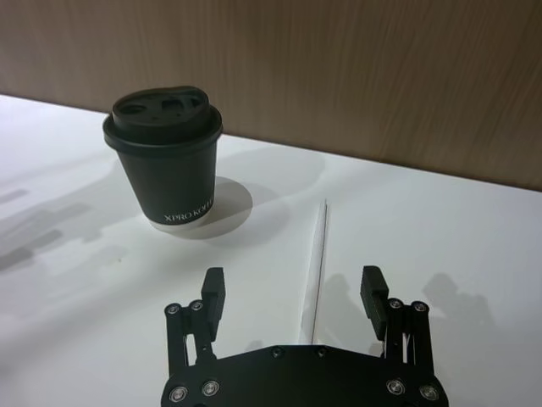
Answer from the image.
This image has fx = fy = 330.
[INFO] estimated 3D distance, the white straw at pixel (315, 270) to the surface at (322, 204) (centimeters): 8.5
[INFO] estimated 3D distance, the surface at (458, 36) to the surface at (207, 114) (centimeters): 24.5
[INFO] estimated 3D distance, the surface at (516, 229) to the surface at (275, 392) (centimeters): 33.3
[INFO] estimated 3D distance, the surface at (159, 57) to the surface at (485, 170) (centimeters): 40.8
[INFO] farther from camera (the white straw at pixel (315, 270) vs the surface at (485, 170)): surface at (485, 170)
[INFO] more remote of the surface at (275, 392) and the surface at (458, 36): surface at (458, 36)
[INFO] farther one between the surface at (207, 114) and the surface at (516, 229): surface at (516, 229)
